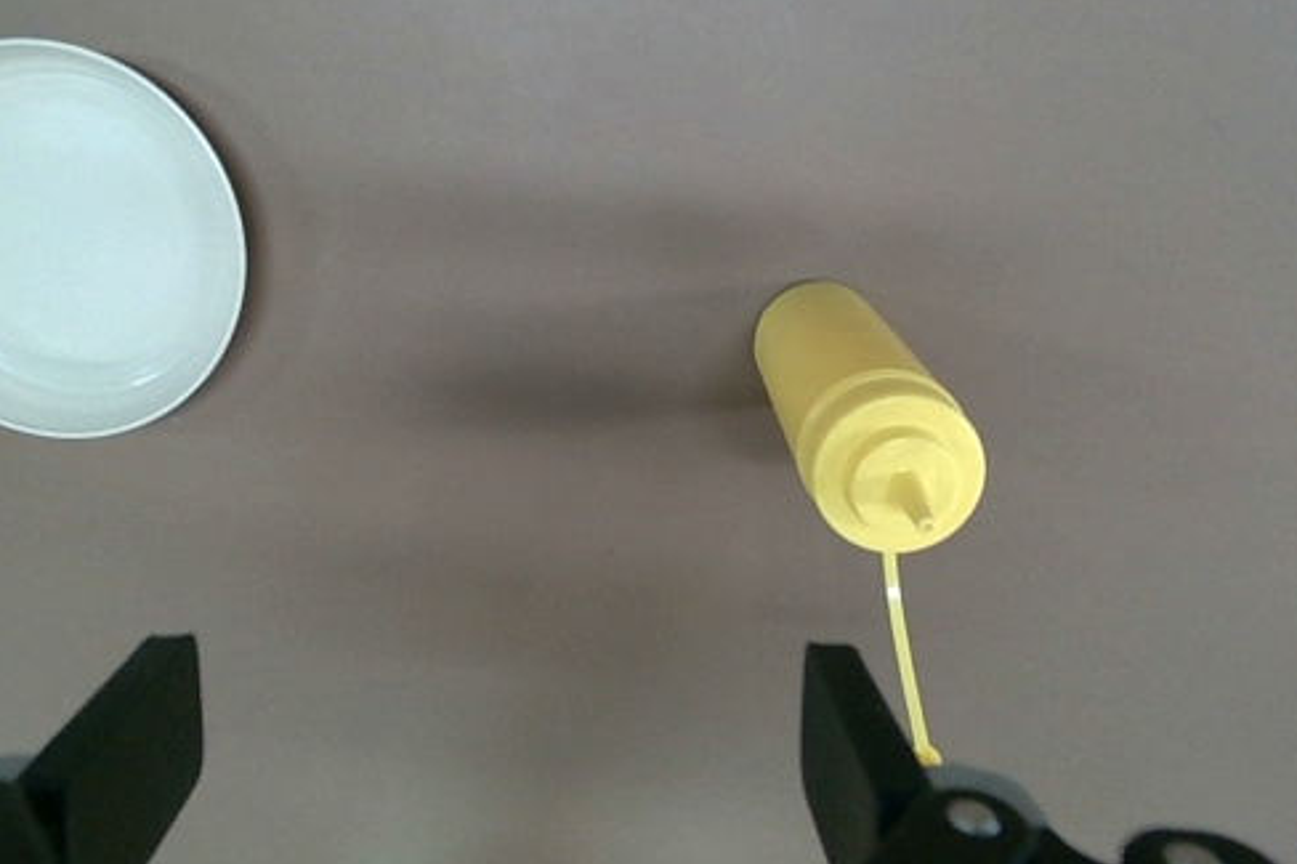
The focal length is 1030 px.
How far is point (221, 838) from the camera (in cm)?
60.6
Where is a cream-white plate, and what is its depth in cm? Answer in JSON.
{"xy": [46, 237], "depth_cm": 51.9}
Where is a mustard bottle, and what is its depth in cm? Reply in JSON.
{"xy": [867, 410], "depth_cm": 36.0}
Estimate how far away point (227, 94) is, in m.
0.503
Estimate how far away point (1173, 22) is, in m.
0.478
